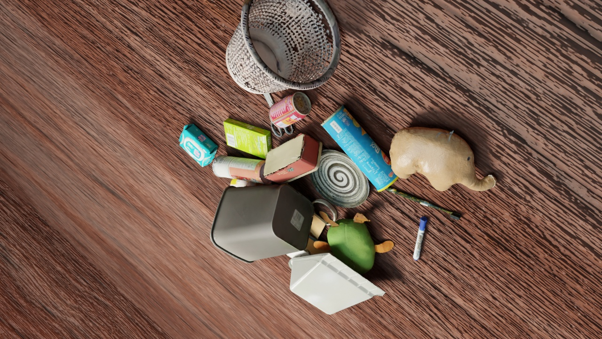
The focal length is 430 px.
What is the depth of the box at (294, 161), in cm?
113.4
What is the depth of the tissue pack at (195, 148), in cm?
138.9
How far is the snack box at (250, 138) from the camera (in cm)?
125.1
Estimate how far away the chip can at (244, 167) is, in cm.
128.8
